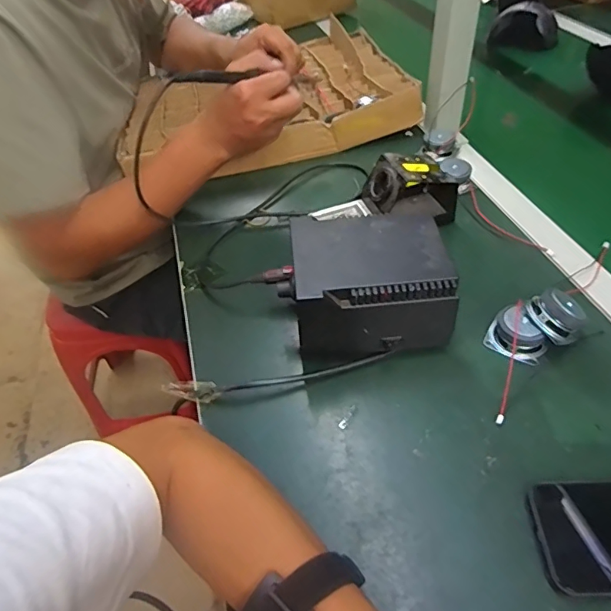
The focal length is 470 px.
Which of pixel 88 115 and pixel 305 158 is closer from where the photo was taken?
pixel 88 115

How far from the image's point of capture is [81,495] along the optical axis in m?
0.254

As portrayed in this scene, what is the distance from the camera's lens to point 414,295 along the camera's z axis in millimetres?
390

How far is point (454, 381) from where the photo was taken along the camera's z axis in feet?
1.379

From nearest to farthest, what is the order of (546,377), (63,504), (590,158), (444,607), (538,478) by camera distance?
(63,504)
(444,607)
(538,478)
(546,377)
(590,158)

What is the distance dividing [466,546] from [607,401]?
18.2 cm

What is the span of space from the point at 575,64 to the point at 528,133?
0.581ft

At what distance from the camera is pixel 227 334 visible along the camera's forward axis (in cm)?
48.5

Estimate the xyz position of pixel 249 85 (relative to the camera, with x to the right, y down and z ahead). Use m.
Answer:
(-0.061, -0.242, 0.515)

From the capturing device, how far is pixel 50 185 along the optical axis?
626 millimetres

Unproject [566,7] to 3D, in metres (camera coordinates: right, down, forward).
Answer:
(0.597, -0.680, 1.071)

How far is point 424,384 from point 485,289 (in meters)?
0.142

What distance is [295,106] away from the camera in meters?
0.531

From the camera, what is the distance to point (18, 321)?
1.569m

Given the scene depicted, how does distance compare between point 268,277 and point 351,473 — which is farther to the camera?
point 268,277

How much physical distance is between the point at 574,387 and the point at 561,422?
0.041 meters

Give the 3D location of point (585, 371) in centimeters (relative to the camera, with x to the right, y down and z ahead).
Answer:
(25.0, 5.9, 41.8)

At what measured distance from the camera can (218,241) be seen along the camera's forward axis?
0.591 meters

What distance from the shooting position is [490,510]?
1.131 feet

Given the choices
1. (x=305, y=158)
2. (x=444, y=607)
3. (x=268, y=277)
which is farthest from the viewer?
(x=305, y=158)

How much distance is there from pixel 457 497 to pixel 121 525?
23.7cm

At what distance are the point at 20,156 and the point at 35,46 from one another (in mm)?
137

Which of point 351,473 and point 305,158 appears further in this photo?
point 305,158
